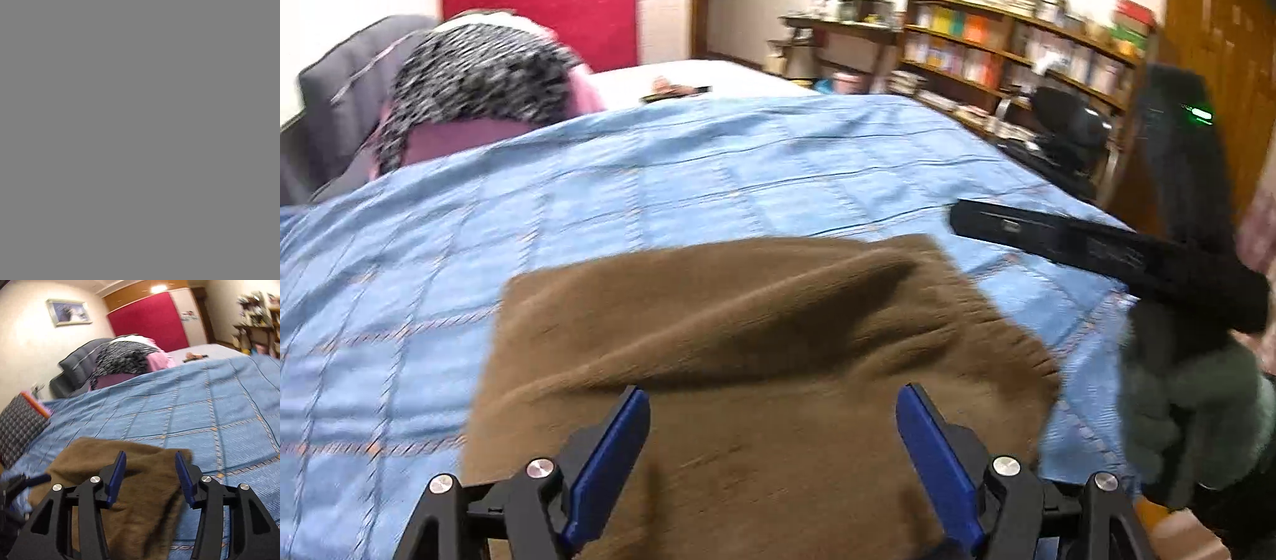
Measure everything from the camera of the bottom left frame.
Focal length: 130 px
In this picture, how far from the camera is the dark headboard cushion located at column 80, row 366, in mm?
That's 1454 mm.
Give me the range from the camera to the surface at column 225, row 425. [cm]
It's 27.4 cm away.
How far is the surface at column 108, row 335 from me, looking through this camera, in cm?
Maybe 291.0 cm.
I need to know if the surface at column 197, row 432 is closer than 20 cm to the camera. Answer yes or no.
no
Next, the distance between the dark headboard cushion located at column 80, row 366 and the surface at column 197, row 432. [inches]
I get 63.9 in.
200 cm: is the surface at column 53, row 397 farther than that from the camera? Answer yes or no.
no
